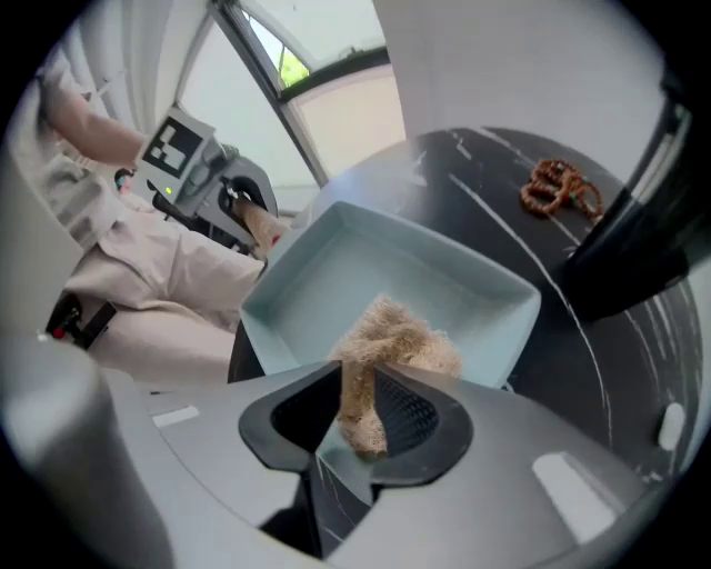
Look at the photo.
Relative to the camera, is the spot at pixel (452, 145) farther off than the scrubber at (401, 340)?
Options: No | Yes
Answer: Yes
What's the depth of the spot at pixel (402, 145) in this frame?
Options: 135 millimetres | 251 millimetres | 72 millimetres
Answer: 251 millimetres
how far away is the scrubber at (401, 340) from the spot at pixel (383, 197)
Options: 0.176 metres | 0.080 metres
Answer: 0.176 metres
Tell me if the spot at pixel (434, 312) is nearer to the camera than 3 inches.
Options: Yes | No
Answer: No
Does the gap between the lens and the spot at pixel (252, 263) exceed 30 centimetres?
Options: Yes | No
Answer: Yes
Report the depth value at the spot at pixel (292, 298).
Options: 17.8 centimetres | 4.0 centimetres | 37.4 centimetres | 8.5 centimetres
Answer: 17.8 centimetres
